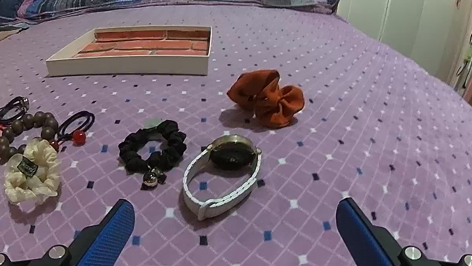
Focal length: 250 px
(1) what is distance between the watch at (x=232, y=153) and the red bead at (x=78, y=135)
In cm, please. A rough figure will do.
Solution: 17
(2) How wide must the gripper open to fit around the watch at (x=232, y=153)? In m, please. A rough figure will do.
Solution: 0.06
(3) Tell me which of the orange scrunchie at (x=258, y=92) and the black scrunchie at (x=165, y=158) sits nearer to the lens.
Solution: black scrunchie
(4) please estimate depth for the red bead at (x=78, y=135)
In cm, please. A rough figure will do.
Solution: 23
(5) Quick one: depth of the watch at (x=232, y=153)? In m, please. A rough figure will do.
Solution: 0.22
